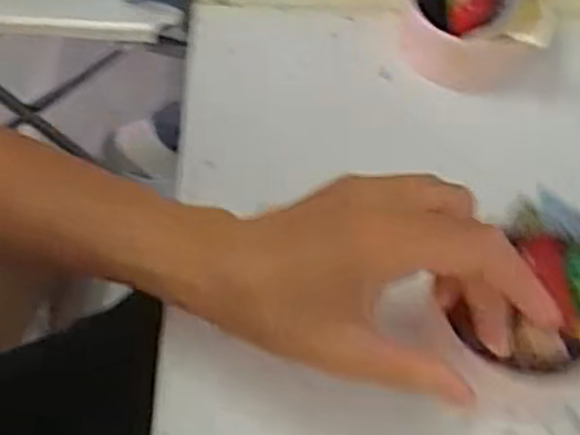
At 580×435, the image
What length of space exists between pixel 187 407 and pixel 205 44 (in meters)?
0.24

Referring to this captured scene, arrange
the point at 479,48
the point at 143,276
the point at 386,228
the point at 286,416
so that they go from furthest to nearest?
the point at 479,48, the point at 286,416, the point at 143,276, the point at 386,228

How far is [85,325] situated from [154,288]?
30.7 centimetres

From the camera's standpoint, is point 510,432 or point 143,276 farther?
point 510,432

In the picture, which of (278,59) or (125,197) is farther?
(278,59)

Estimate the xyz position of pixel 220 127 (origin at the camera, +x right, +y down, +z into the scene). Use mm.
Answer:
(-43, -55, 492)

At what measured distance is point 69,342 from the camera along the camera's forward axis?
616mm

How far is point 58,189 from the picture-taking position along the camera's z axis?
37.2cm

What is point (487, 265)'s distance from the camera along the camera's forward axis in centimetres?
31.0

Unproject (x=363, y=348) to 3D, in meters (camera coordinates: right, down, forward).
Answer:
(0.028, 0.051, 0.327)

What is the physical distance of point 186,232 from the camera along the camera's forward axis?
35.3cm

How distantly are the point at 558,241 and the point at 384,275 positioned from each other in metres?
0.10

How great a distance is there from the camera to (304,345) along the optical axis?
331 millimetres

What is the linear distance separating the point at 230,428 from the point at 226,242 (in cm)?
9.8

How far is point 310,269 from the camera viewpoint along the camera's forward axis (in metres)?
0.32

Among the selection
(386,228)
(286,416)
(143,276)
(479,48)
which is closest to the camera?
(386,228)

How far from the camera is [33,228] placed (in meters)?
0.37

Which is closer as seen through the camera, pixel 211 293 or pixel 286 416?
pixel 211 293

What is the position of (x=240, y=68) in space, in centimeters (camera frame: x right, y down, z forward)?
(-3.2, -9.7, 51.7)

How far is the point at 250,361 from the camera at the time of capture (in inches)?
15.68

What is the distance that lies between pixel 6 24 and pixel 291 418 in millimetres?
762

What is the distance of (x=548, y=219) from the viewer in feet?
1.23

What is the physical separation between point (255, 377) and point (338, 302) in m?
0.09
